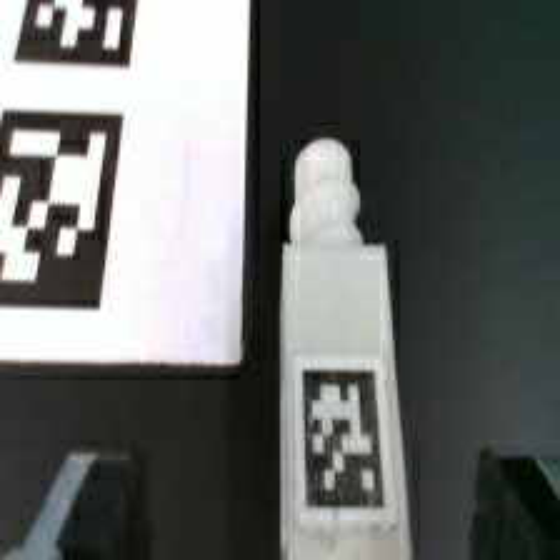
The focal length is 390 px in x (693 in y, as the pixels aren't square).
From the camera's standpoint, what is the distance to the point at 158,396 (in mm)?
132

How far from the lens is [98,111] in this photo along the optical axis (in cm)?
16.0

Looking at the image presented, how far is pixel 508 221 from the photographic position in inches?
6.23

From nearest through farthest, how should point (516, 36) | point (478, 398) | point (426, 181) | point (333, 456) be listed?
1. point (333, 456)
2. point (478, 398)
3. point (426, 181)
4. point (516, 36)

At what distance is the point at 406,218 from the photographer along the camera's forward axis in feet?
0.511

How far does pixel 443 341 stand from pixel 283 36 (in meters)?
0.099

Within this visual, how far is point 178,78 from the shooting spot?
16.7 cm

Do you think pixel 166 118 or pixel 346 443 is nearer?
pixel 346 443

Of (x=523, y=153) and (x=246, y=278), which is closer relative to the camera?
(x=246, y=278)

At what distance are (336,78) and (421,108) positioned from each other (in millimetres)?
37

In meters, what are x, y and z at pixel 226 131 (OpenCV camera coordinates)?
(-0.024, -0.033, 0.161)

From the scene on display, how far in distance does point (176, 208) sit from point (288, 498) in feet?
0.270

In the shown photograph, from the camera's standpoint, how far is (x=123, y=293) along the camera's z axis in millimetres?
141

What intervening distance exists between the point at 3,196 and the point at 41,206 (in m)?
0.015

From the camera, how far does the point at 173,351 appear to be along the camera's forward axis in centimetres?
13.6

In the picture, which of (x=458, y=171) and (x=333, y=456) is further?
(x=458, y=171)

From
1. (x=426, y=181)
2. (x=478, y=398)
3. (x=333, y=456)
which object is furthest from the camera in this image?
(x=426, y=181)

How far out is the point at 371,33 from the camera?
0.591 ft

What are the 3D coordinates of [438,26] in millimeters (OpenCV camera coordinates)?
(72, -65, 184)

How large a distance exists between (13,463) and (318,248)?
10.3cm

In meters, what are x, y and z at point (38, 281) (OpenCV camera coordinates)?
(-0.087, 0.001, 0.140)

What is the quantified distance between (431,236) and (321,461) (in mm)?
81

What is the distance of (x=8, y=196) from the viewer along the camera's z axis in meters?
0.148
